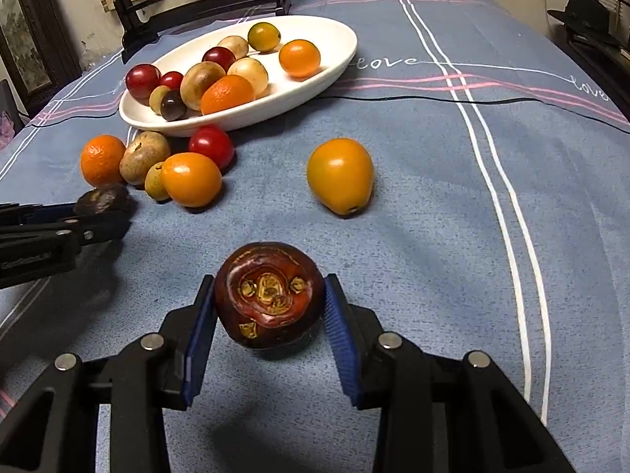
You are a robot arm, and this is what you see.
Across the image, toward the white plate located at (336, 40), which way does the orange-yellow fruit located at (100, 157) need to go? Left or right? Answer: right
If someone slid the dark red-brown fruit located at (269, 286) over to the orange-yellow fruit located at (100, 157), would it travel up or down in the frame? Answer: up
Given that the orange-yellow fruit located at (100, 157) won't move, must the dark red-brown fruit located at (269, 286) go left or right to reach it? Answer: left
Tell me whether the orange-yellow fruit located at (100, 157) has to head closer to the camera or farther from the camera to reach the dark red-brown fruit located at (269, 286). Answer: closer
Looking at this image, is the dark red-brown fruit located at (269, 286) too wide for a gripper whose fingers open to 9 cm? Answer: no
Hey, can you tell me whether the white plate located at (336, 40) is closer to the camera or farther from it than the dark red-brown fruit located at (269, 286)? Answer: farther
The orange-yellow fruit located at (100, 157) won't move. To reach it, does the white plate located at (336, 40) go up or down in the image? Answer: down
